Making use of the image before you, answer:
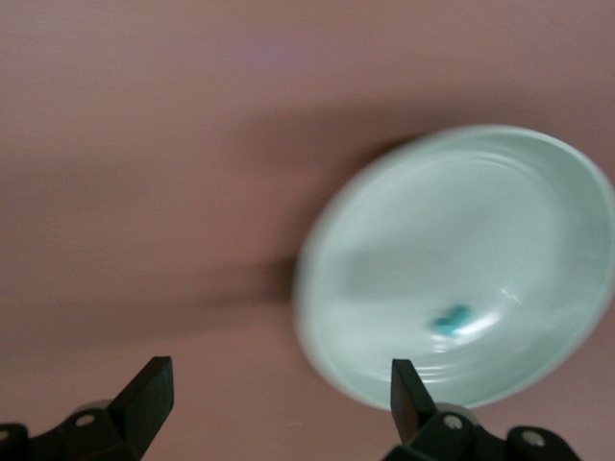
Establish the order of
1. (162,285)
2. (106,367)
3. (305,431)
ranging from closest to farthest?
(162,285)
(106,367)
(305,431)

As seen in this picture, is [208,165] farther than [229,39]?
Yes

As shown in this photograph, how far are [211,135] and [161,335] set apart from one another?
0.14m

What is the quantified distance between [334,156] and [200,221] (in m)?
0.09

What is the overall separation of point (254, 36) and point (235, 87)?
0.086ft

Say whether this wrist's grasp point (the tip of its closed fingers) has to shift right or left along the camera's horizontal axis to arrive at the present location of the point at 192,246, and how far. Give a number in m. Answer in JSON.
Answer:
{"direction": "left", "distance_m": 0.060}

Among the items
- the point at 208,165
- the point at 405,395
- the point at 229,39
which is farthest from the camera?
the point at 208,165

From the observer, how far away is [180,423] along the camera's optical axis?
280 millimetres

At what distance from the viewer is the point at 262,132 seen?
7.96 inches

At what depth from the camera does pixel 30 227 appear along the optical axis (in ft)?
0.69

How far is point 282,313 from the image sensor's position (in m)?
0.25

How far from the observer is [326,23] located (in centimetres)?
18.4

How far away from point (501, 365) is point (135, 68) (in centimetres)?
29.9

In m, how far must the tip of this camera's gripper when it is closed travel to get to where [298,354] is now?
0.10

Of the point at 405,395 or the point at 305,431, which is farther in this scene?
the point at 305,431

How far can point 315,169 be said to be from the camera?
213 mm

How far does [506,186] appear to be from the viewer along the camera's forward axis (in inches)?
8.70

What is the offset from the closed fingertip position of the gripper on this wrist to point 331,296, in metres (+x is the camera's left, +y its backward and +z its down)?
(-0.024, -0.071, -0.019)

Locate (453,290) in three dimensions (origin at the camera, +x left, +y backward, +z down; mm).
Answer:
(-95, -247, 39)

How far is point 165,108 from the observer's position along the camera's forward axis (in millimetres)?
193

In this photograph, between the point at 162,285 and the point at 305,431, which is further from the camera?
the point at 305,431

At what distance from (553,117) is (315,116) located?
13.9 cm

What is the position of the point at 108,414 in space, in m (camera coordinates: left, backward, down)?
(0.060, -0.110, 0.054)

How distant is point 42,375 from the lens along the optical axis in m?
0.25

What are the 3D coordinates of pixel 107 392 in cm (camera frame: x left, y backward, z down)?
(14.5, -26.3, 11.4)

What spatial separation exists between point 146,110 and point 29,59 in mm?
57

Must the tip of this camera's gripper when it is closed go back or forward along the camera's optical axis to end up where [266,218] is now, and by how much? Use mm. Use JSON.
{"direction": "forward", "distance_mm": 58}
